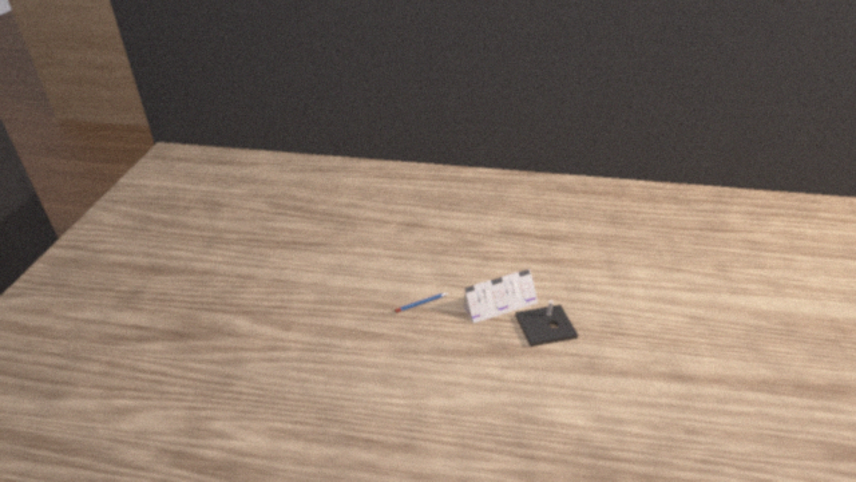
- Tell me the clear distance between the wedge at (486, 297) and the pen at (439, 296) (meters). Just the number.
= 0.044
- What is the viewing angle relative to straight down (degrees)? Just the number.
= 52
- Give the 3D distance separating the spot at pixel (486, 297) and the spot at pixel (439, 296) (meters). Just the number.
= 0.091
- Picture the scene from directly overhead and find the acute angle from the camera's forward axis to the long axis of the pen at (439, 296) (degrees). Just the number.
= 63
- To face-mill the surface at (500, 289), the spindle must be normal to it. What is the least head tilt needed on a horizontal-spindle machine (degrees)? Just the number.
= 39
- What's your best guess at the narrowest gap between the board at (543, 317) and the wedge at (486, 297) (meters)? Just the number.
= 0.013
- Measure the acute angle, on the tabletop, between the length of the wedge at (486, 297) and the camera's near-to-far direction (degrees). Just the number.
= 66
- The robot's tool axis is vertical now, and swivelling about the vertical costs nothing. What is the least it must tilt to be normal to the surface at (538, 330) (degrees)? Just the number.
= 0
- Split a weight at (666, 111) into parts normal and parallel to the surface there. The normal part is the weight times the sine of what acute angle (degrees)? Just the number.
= 0
